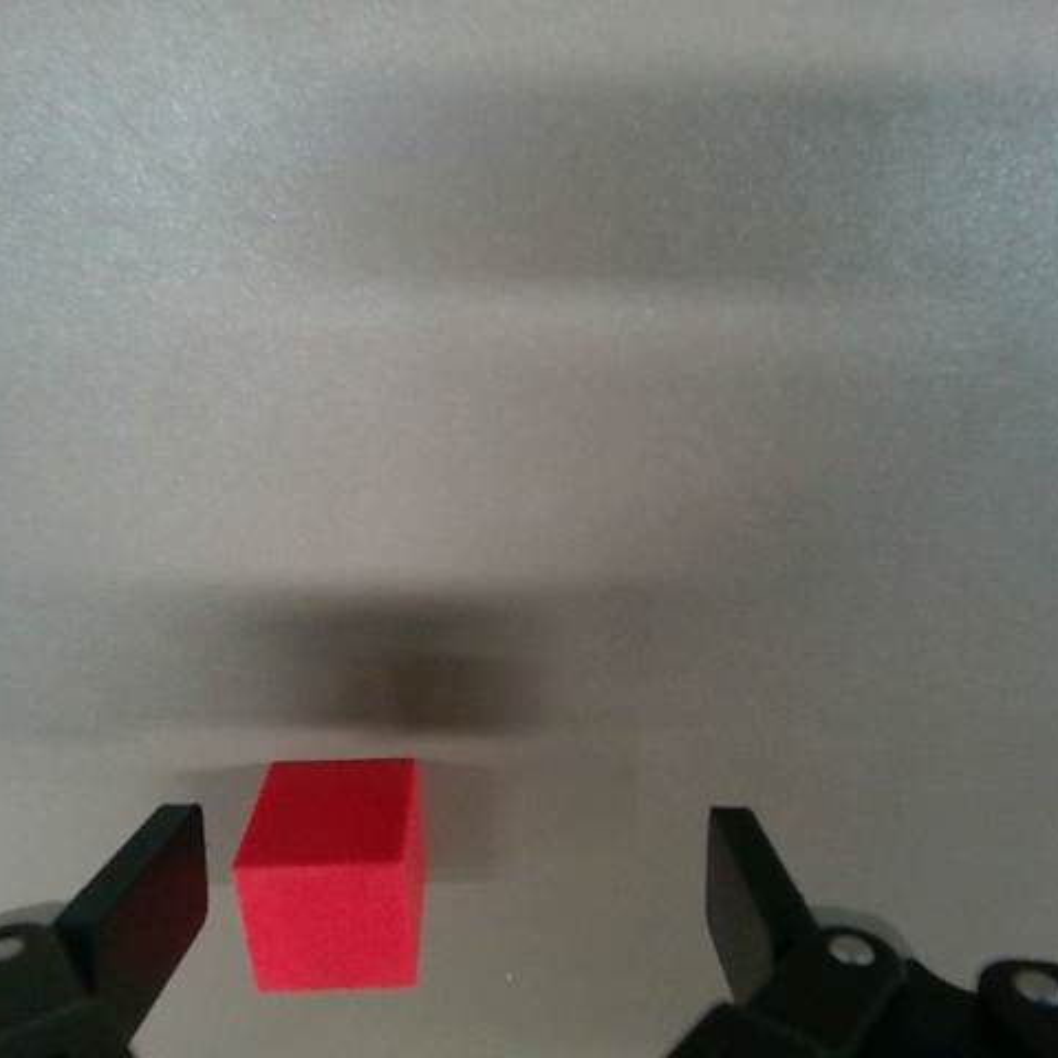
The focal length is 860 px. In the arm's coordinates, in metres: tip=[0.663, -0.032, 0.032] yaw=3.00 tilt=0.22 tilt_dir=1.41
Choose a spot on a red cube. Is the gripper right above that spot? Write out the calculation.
Red cube: at (329, 871)
Spot straight below the gripper: (467, 755)
Gap right in the image ≈ -0.026 m
Gap up in the image ≈ -0.008 m
Image right, in the arm's axes = (cos(yaw), sin(yaw)) = (cos(3.00), sin(3.00)) = (-0.990, 0.141)
Image up, in the arm's axes = (-sin(yaw), cos(yaw)) = (-0.141, -0.990)
Move = gap right * image right + gap up * image up = -0.026 * (-0.990, 0.141) + (-0.008) * (-0.141, -0.990) = (0.027, 0.004) m
Target = tip + move = (0.663, -0.032) + (0.027, 0.004) = (0.690, -0.028) m
Distance to move = sqrt(0.027^2 + 0.004^2) = 0.027 m
Lined up (within 0.02 m)? 0.027 >= 0.02, so no
